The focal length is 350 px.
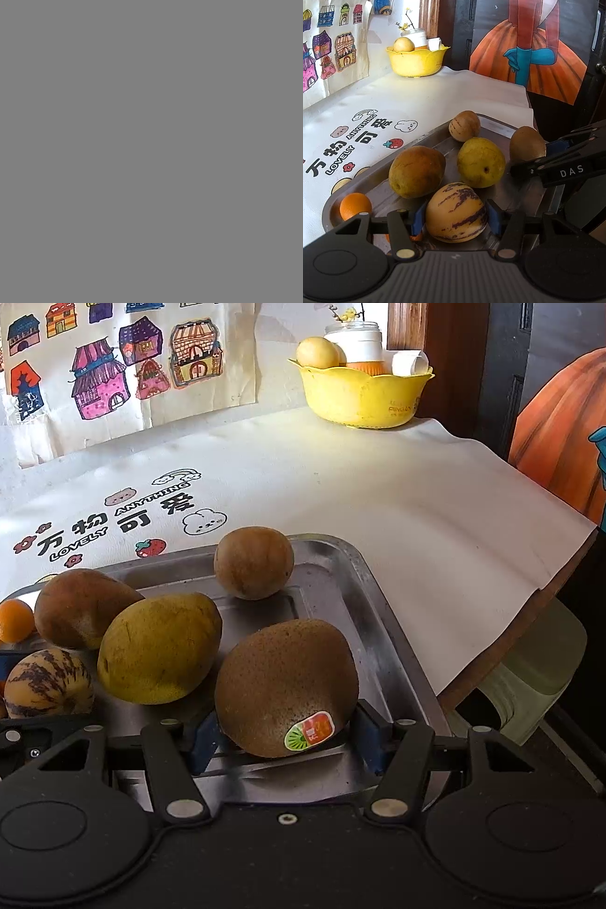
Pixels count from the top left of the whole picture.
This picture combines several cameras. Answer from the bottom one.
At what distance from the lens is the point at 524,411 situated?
1.685 ft

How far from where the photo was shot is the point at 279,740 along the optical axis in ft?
0.37

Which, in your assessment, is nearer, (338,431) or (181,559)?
(181,559)

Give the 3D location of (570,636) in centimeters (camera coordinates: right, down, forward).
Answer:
(52.1, 5.0, 52.9)

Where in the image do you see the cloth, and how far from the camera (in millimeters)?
(377, 490), 334 millimeters

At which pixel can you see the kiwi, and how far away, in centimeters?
(286, 688), 11.5 centimeters

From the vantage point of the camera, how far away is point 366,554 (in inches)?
10.32

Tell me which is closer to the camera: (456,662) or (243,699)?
(243,699)

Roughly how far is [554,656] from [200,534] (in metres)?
0.60

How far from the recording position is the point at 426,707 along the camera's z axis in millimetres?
154

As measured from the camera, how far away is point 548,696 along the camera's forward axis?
48.6 cm

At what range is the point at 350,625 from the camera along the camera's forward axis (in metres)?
0.21

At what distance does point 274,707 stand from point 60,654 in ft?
0.41

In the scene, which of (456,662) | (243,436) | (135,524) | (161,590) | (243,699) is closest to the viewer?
(243,699)

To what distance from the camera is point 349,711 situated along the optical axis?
123mm

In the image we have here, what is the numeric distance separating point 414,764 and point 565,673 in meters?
0.61

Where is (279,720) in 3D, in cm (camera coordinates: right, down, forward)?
(-0.8, 3.8, 11.2)

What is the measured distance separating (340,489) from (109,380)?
13.62 inches

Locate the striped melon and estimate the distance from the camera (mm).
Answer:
[48,683], 134 mm

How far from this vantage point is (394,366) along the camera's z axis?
419 mm
